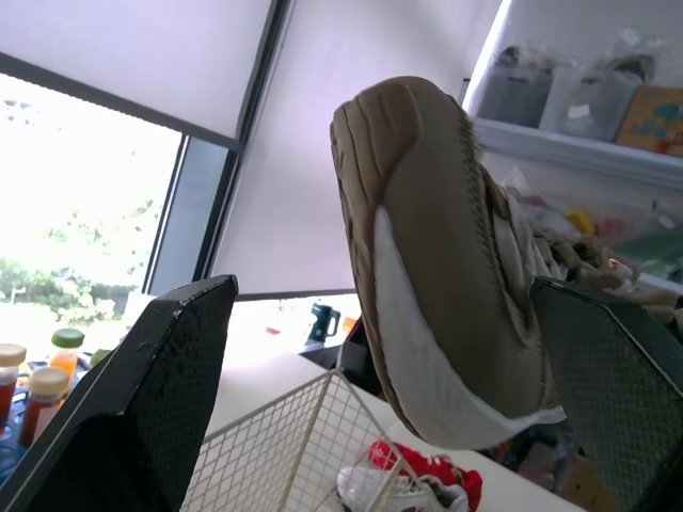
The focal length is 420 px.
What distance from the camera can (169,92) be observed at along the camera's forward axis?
2.935 feet

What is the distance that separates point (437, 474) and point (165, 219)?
0.882 m

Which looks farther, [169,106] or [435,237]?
[169,106]

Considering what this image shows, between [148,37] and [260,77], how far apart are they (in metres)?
0.276

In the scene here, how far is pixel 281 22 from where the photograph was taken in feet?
3.377

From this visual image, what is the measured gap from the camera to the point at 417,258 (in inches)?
4.04

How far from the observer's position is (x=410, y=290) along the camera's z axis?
0.103 m

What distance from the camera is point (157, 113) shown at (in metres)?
0.885

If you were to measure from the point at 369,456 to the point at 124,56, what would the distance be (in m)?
0.853

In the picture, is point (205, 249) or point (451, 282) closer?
point (451, 282)

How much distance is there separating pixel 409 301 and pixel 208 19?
101.4cm

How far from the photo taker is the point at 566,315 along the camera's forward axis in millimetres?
88

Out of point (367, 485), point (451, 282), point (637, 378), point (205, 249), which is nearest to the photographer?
point (637, 378)

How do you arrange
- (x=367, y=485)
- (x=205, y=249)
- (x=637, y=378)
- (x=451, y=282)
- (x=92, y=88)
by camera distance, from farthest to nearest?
(x=205, y=249) > (x=92, y=88) > (x=367, y=485) > (x=451, y=282) > (x=637, y=378)

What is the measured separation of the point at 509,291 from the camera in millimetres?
109

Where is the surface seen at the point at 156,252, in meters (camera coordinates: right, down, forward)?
(-0.497, -0.012, 1.105)

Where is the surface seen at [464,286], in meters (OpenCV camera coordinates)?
(0.029, 0.007, 0.102)

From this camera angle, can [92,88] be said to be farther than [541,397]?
Yes

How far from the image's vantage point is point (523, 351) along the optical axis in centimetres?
10.6

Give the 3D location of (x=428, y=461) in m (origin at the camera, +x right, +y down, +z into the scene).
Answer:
(0.120, 0.293, 0.601)

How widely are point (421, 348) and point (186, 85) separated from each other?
0.977 m

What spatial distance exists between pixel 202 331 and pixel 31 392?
493 mm

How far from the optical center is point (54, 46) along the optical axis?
72.1 cm
